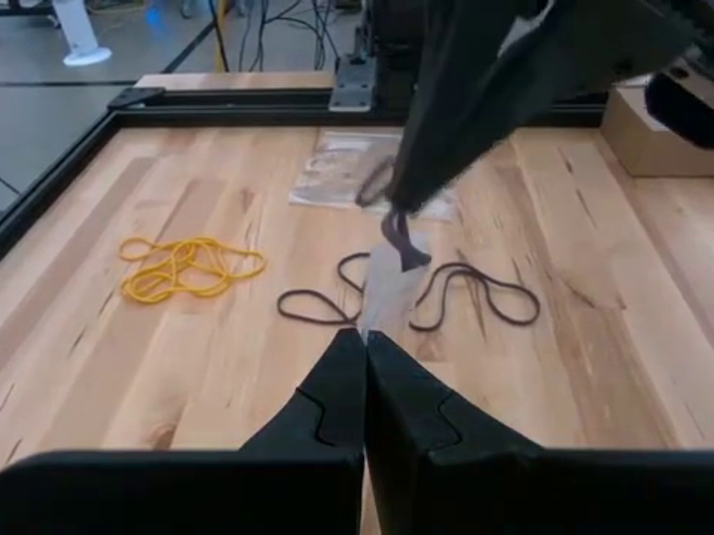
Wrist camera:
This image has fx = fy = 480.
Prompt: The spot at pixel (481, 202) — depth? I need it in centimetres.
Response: 47.7 cm

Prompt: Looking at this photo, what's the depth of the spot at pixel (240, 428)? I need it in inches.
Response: 11.8 in

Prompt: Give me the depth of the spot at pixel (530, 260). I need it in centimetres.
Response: 41.5 cm

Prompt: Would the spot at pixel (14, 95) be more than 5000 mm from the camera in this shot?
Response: no

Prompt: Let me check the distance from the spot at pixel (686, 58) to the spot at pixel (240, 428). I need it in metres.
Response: 0.279 m

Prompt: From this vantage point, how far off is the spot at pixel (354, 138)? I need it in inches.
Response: 22.6 in

